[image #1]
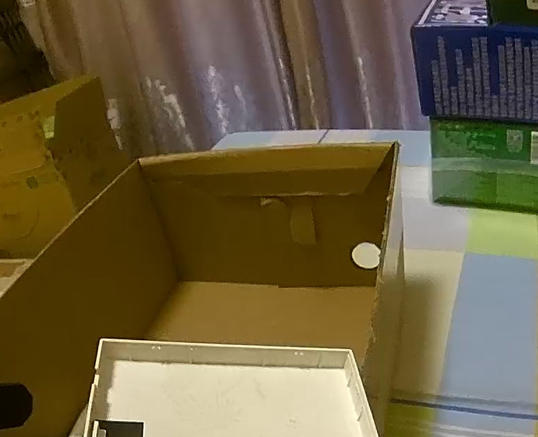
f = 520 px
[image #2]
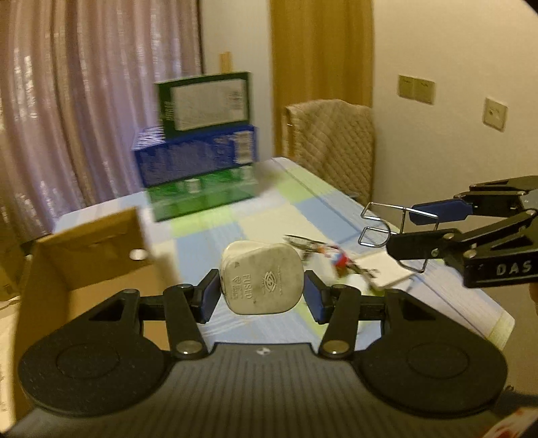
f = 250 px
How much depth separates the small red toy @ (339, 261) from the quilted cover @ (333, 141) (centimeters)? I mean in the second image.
48.3 centimeters
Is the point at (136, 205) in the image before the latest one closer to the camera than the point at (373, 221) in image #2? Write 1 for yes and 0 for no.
1
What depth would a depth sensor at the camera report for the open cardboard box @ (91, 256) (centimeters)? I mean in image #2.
36.9 centimeters
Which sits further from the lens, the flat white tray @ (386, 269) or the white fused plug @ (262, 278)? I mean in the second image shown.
the flat white tray
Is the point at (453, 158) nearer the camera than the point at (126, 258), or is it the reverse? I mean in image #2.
the point at (126, 258)
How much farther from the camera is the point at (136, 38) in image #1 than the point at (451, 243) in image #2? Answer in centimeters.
153.4 centimeters
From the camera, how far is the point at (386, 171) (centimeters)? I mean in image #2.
102.9 centimeters
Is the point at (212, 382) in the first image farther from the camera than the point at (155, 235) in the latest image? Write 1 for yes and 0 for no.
0
